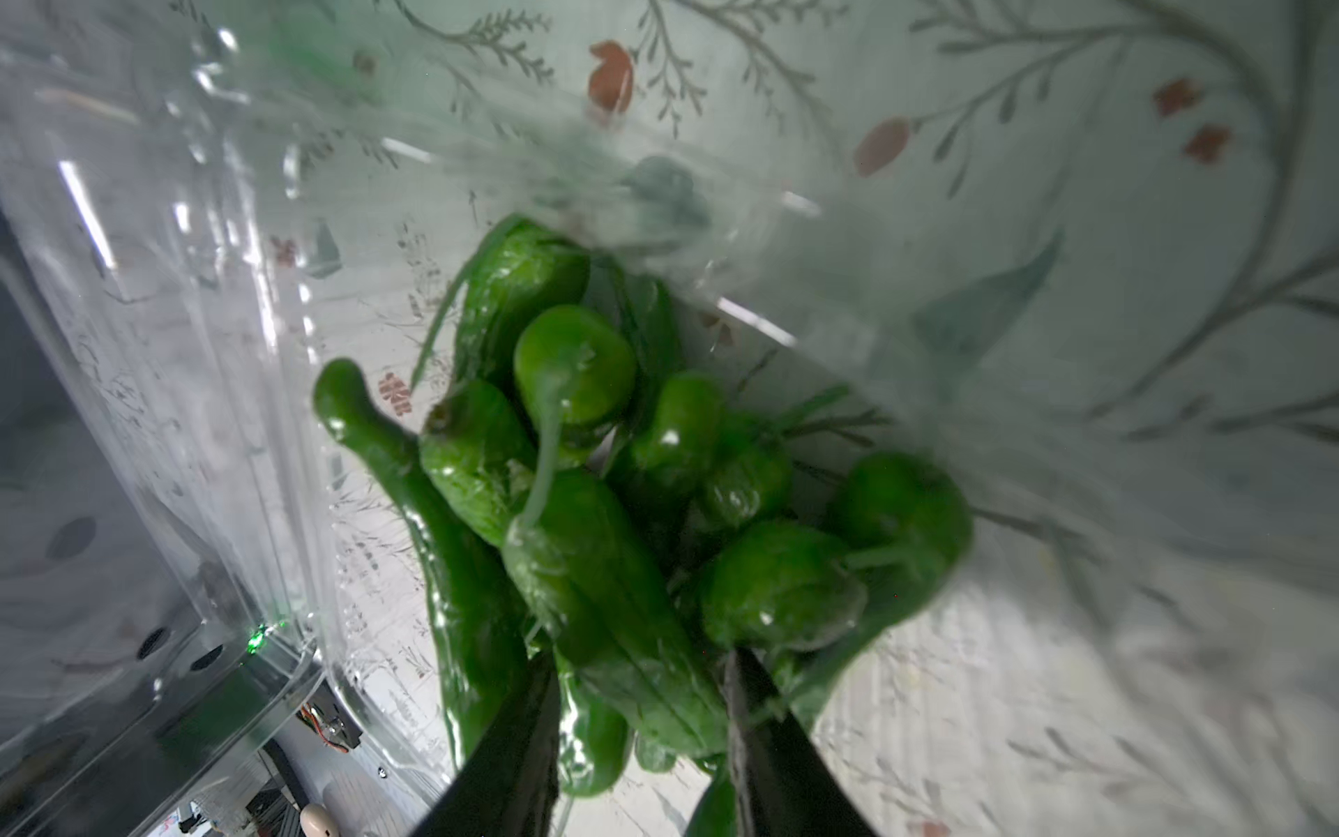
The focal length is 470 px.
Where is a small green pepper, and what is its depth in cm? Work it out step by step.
Pixel: (476, 451)
Endpoints: (440, 401), (517, 504)
Size in the image = √((517 - 440)² + (504 - 401)²) = 129 px
Physical size ≈ 2.4 cm
Distance from the camera = focal length × physical size / size in the image = 470 × 2.4 / 129 = 8.7 cm
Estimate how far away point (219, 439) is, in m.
0.293
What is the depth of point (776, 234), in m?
0.088
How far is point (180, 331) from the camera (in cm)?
26.1
